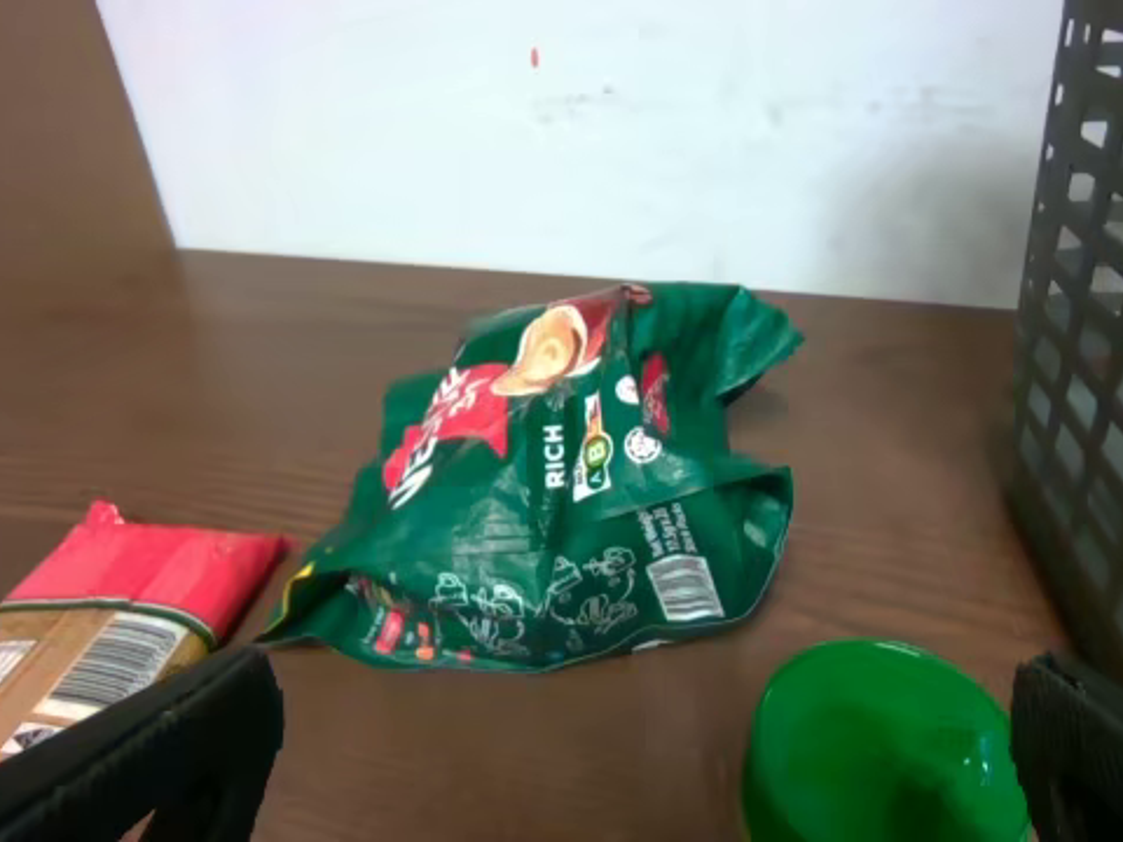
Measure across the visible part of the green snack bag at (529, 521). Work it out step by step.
Physical span ≈ 15.9 cm
Edge pixels: (523, 669), (538, 306)
Span in pixels = √((538 − 523)² + (669 − 306)²) = 363 px
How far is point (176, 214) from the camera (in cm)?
68.3
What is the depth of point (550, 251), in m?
0.634
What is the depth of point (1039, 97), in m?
0.502
